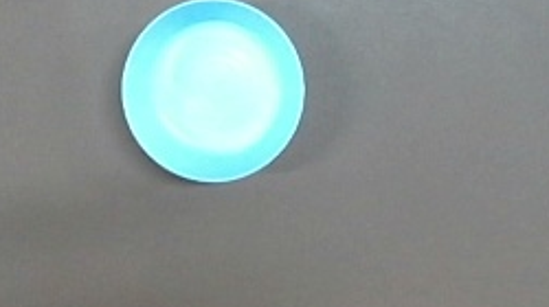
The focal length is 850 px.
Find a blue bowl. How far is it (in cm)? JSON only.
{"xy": [214, 91], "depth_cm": 59.9}
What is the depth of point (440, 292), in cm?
62.9
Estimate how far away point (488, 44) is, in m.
0.590
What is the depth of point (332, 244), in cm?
62.4
